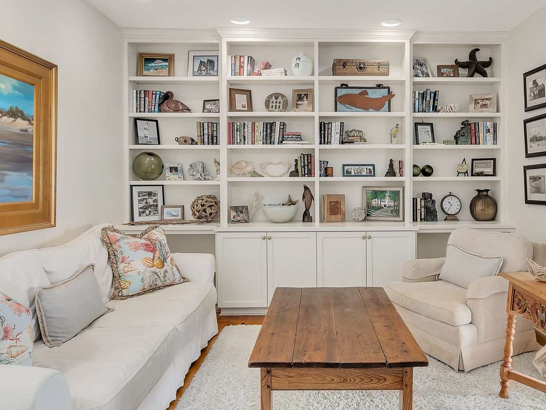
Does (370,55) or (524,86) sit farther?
(370,55)

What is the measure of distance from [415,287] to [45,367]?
2255 millimetres

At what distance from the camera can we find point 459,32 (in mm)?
3769

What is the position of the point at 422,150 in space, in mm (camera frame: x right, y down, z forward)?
(1474, -535, 4106)

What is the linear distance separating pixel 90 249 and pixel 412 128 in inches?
112

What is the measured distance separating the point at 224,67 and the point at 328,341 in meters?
2.82

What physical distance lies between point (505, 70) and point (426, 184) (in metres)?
1.26

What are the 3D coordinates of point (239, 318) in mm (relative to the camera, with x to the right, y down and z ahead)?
(-269, 1005, 3953)

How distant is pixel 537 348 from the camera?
2.93m

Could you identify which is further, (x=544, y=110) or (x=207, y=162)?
(x=207, y=162)

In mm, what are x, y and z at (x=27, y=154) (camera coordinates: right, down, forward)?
(-1422, -302, 2769)

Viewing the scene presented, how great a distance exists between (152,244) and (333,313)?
4.81 ft

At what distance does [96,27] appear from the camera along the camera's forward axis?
11.8 feet

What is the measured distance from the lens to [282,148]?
4.04 metres

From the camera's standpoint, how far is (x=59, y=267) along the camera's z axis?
2.54 m

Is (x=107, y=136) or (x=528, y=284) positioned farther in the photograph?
(x=107, y=136)

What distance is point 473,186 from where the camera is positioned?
4102 millimetres

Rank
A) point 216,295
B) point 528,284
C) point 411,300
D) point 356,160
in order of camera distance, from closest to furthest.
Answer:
point 528,284 < point 411,300 < point 216,295 < point 356,160

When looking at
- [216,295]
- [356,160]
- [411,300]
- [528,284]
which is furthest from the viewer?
[356,160]

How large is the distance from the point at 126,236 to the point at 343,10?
2.35m

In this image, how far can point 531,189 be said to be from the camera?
11.0 ft

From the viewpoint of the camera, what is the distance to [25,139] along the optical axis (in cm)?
275

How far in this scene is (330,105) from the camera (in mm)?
4237
